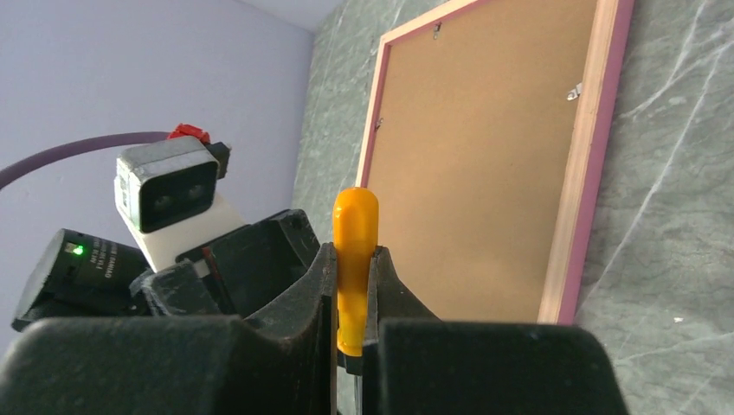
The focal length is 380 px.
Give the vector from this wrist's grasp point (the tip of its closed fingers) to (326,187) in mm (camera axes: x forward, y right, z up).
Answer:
(532, -79, 52)

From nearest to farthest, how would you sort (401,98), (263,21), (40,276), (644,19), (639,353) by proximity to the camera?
(40,276)
(639,353)
(644,19)
(401,98)
(263,21)

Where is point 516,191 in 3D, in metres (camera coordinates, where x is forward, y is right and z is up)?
(0.333, 0.126, 0.013)

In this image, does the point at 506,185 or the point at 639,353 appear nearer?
the point at 639,353

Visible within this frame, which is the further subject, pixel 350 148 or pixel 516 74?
pixel 350 148

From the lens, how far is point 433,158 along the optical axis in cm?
43.4

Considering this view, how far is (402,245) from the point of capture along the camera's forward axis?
0.46 metres

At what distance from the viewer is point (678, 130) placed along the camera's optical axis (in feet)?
0.77

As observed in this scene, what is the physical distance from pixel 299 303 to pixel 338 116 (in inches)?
24.60

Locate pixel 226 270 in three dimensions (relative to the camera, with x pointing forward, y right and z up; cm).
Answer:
(20.8, -8.2, -3.6)

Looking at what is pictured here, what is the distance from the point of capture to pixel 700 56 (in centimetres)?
22.9

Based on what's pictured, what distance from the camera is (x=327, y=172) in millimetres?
690

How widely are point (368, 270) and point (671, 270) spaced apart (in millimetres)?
219

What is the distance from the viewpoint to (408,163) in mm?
473

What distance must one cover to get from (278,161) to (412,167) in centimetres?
46.3

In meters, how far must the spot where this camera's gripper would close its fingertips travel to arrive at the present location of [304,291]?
0.06

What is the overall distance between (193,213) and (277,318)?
163 millimetres

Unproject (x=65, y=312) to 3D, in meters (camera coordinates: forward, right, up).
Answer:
(0.215, -0.179, -0.062)

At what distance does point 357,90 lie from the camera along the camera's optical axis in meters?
0.62

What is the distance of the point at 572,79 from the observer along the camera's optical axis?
0.976ft

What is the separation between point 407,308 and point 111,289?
0.23 meters

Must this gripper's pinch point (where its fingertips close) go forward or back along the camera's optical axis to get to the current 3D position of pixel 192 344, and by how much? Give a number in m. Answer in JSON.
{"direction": "back", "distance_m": 0.117}

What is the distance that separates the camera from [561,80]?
0.31 meters

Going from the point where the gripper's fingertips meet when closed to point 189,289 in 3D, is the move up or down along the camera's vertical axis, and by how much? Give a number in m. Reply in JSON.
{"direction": "down", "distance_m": 0.022}

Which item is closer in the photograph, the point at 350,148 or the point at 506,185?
the point at 506,185

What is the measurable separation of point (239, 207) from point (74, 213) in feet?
0.93

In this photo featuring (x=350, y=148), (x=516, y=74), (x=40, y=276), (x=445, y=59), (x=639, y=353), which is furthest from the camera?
(x=350, y=148)
